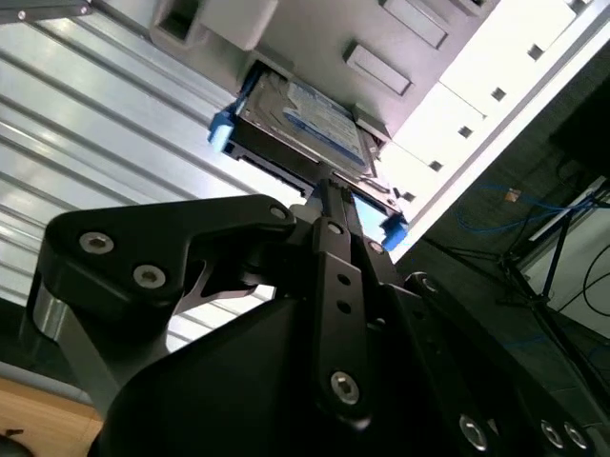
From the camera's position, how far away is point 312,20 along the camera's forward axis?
289 millimetres

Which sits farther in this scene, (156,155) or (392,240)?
(156,155)

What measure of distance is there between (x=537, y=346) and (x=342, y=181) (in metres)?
1.867

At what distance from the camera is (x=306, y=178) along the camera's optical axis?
19.8 cm

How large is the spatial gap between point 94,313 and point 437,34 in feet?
0.990

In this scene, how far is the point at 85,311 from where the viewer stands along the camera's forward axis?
7.3 cm

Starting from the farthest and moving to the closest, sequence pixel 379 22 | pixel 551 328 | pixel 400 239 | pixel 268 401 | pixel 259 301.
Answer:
pixel 551 328
pixel 259 301
pixel 379 22
pixel 400 239
pixel 268 401

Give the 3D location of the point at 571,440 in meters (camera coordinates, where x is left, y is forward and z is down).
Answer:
(-0.057, 0.079, 0.045)

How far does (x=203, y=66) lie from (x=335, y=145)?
0.518 feet

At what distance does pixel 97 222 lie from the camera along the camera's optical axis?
0.261ft

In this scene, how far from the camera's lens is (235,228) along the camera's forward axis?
0.100m

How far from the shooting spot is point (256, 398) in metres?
0.063

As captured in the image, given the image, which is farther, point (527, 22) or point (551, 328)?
point (551, 328)

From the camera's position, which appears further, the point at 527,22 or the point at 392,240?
the point at 527,22

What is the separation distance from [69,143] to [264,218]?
331 mm

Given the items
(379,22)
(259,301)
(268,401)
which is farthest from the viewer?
(259,301)

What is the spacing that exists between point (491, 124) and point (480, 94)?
30 mm

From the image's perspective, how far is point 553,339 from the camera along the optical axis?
1.053 metres

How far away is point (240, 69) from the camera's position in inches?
12.21

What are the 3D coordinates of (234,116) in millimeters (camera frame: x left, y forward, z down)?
(33, 181, -53)

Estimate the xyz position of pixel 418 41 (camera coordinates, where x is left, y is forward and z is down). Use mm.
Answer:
(-90, 293, -145)

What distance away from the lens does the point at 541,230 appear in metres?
1.086

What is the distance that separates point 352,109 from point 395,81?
0.135 feet
